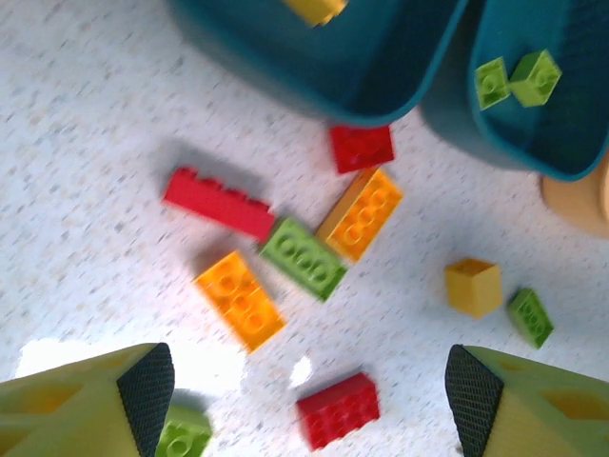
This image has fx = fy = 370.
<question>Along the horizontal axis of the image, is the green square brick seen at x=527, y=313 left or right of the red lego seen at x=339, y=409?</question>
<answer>Right.</answer>
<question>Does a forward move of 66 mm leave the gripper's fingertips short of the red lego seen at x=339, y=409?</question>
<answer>Yep.</answer>
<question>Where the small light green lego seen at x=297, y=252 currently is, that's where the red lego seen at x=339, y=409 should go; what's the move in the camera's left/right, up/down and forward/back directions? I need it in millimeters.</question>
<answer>Left: 31 mm, up: 121 mm and back: 21 mm.</answer>
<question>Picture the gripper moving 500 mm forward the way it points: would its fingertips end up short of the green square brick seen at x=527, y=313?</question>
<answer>Nope.</answer>
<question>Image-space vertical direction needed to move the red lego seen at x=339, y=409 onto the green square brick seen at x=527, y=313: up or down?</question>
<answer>Up.</answer>
